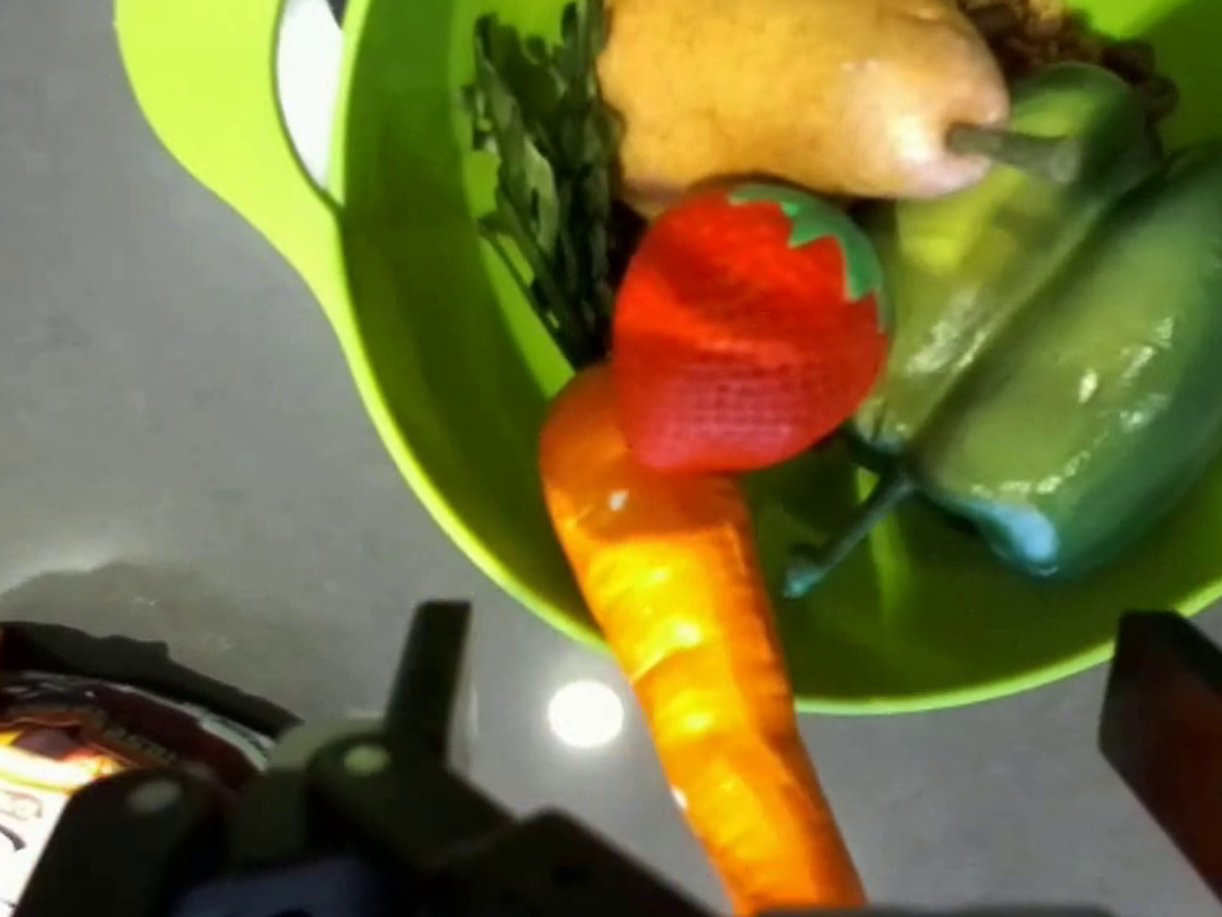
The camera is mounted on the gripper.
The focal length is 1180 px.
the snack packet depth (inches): 12.1
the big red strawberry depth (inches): 7.0
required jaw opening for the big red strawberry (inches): 1.7
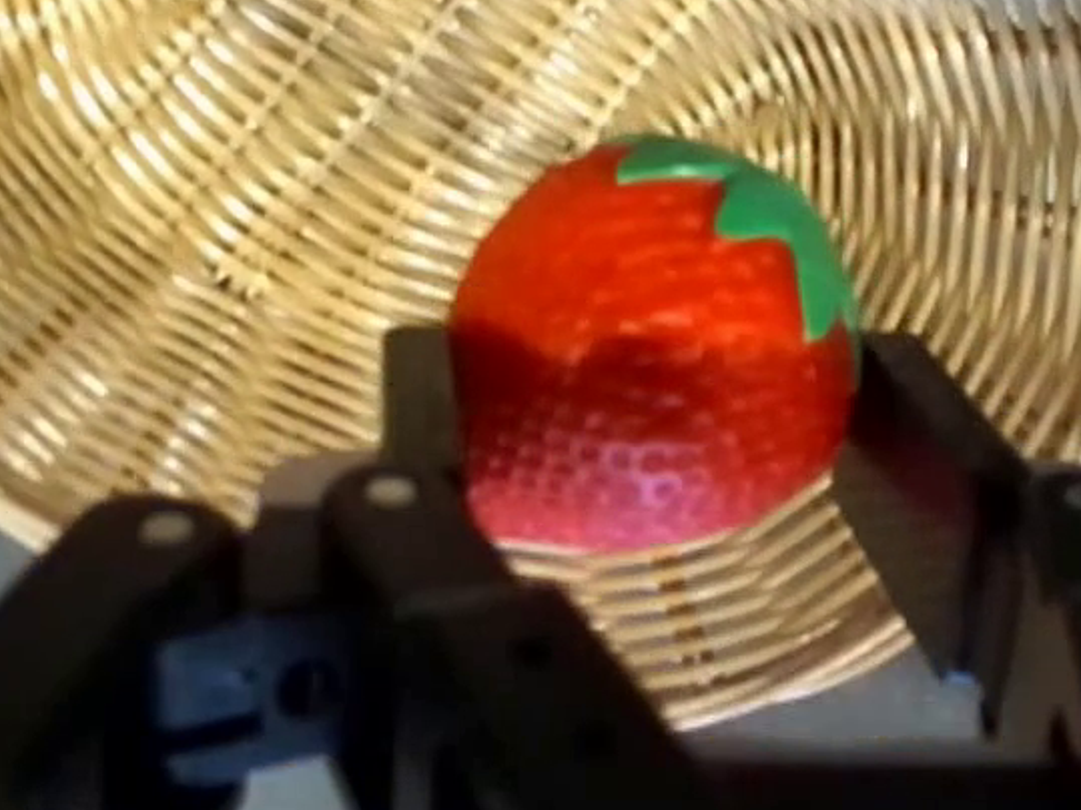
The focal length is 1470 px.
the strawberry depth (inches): 5.9
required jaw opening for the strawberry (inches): 1.7
